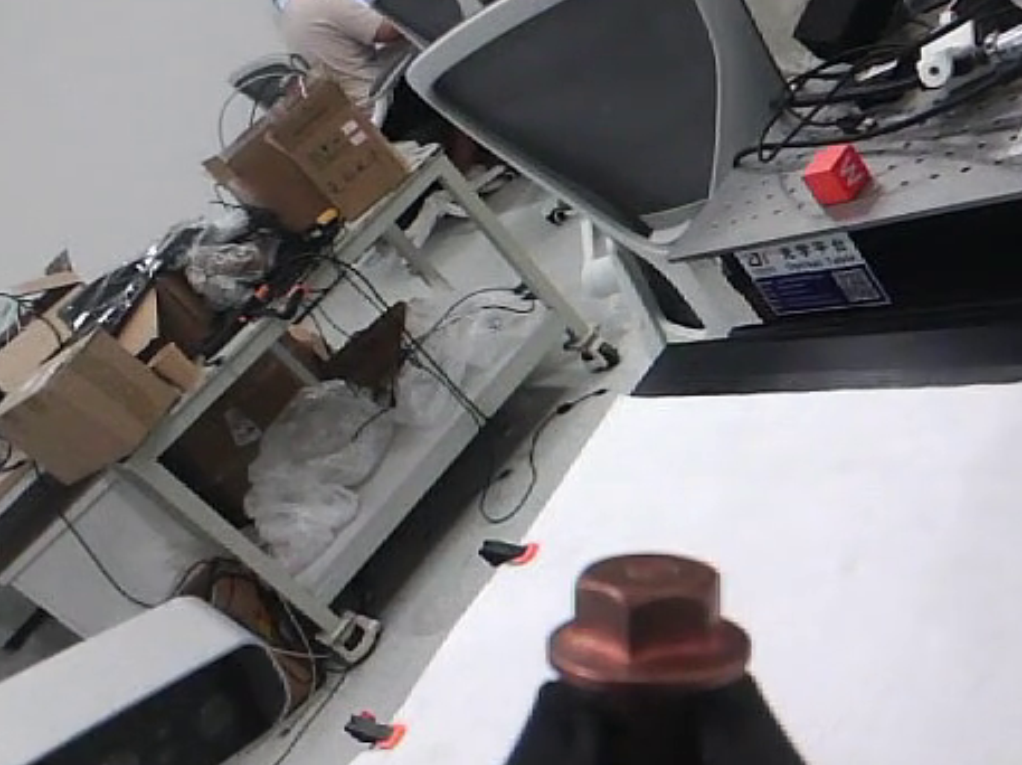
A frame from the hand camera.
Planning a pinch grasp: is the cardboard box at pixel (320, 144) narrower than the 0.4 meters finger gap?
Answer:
Yes
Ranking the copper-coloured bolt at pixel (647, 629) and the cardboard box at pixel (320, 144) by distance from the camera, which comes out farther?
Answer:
The cardboard box
